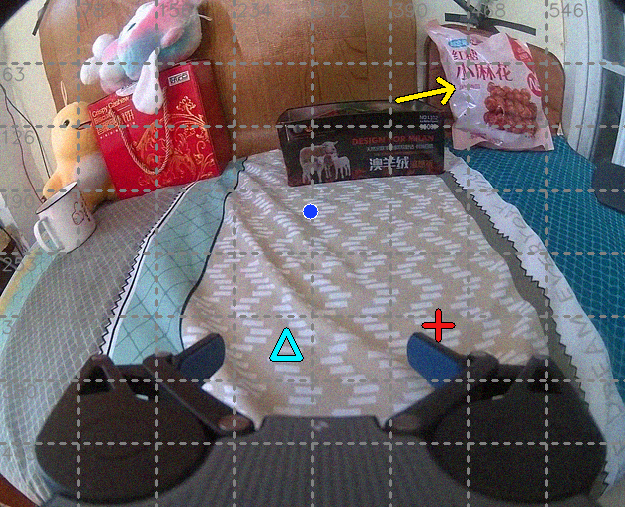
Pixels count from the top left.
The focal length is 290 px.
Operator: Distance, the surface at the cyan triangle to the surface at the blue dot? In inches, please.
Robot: 6.2 in
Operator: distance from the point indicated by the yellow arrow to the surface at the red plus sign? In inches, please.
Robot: 15.5 in
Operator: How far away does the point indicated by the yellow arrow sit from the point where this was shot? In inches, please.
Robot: 14.2 in
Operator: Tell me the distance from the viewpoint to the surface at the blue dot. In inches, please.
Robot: 11.6 in
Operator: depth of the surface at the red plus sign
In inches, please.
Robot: 7.0 in
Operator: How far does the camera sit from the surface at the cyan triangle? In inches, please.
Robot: 7.2 in
